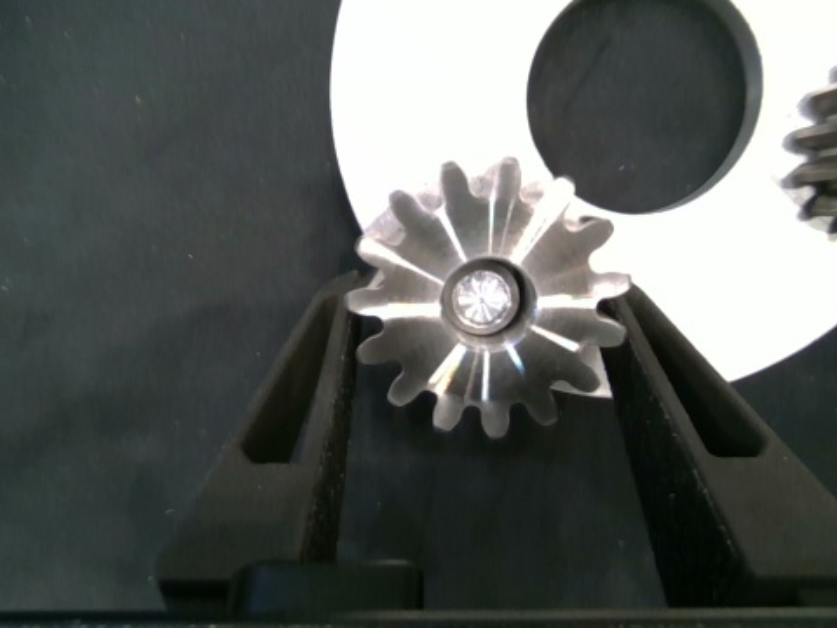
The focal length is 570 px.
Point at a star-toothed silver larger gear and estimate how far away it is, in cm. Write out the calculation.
Position in the image: (483, 293)
Edge pixels: (473, 405), (509, 159)
Size in the image = √((509 − 473)² + (405 − 159)²) = 249 px
Physical size ≈ 4.3 cm
Distance from the camera = focal length × physical size / size in the image = 570 × 4.3 / 249 = 9.8 cm
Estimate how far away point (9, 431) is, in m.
0.159
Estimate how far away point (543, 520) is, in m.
0.151
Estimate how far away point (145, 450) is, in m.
0.156
